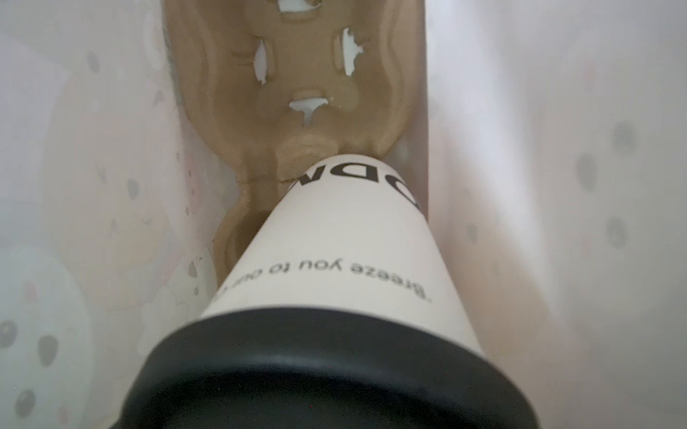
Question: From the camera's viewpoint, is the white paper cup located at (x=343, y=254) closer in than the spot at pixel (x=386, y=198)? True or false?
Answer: true

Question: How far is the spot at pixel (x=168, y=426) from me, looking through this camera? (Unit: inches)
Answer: about 2.4 in

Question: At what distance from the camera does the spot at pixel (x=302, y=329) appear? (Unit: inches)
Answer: about 2.4 in

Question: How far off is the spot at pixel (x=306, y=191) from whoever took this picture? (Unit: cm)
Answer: about 12.2 cm

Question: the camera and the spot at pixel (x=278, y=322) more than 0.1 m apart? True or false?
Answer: false

